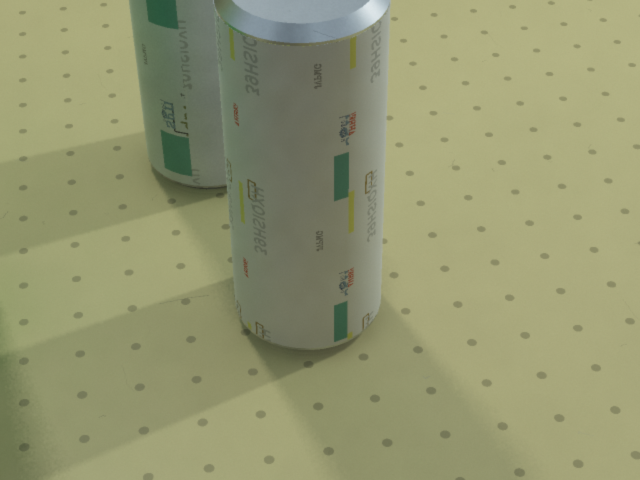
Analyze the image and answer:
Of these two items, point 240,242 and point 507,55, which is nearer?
point 240,242

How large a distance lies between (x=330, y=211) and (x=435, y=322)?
78 mm

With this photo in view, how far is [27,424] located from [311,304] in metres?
0.103

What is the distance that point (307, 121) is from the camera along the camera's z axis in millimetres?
383

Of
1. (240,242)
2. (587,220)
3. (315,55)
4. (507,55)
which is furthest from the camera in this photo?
(507,55)

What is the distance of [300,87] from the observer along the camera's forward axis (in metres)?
0.375

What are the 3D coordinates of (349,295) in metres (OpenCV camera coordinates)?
(0.010, 0.019, 0.436)

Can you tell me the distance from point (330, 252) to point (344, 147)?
0.137 feet

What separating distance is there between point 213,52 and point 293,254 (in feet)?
0.320

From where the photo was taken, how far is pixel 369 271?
438 mm

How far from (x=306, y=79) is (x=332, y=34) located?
0.052ft

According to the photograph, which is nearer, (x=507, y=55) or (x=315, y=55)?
(x=315, y=55)

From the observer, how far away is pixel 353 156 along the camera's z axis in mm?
398

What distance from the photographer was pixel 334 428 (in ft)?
1.400

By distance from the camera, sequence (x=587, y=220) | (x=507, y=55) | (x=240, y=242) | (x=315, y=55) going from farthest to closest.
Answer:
(x=507, y=55)
(x=587, y=220)
(x=240, y=242)
(x=315, y=55)

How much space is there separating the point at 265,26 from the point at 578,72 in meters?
0.254

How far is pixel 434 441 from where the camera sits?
422mm

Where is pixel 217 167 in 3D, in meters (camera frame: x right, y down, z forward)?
(-0.041, -0.029, 0.509)

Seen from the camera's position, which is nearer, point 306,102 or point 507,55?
point 306,102

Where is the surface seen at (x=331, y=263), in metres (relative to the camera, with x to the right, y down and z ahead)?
(0.004, 0.008, 0.423)

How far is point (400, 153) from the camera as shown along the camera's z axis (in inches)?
21.19

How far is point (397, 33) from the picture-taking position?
0.608 m

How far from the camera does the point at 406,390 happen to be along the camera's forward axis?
0.439 m
